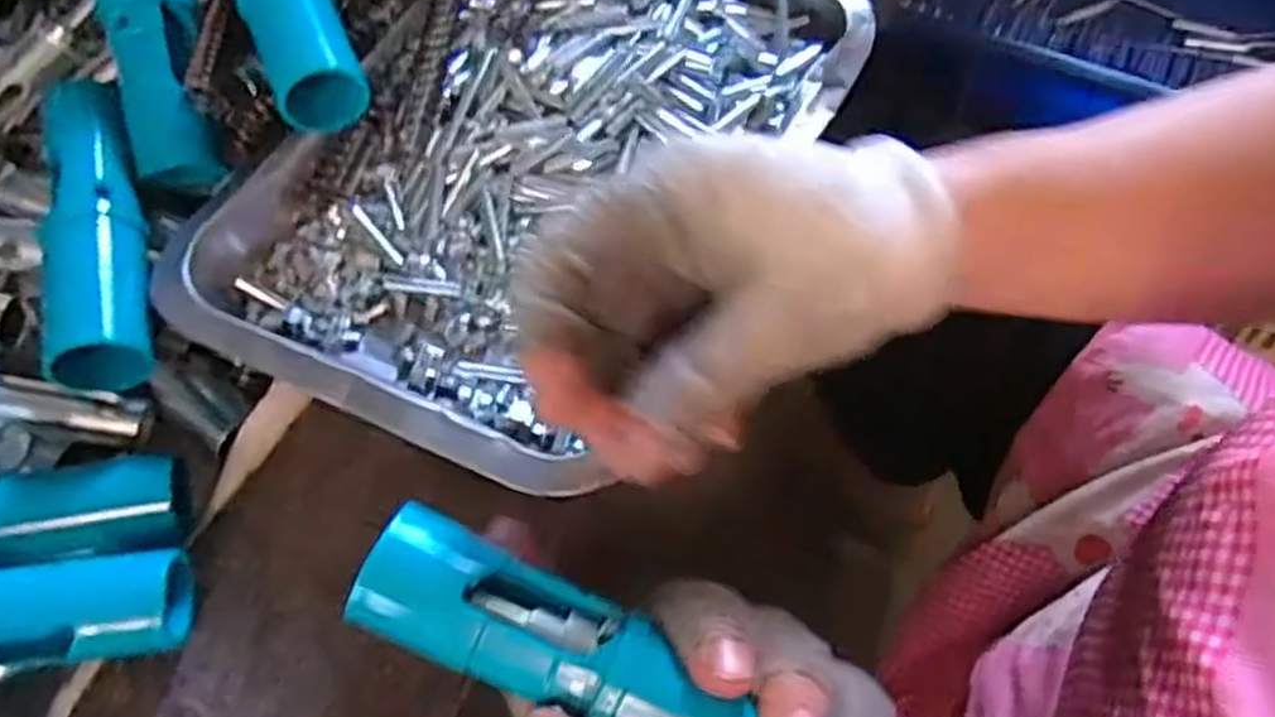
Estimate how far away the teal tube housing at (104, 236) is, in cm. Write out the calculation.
Endpoints: (97, 83), (97, 392)
Real span ≈ 10.6 cm
Apparent span = 392 − 83 = 309 px
Focal length ≈ 950 px
Distance from the camera = focal length × real span ÷ apparent span = 950 × 10.6 ÷ 309 = 32.6 cm
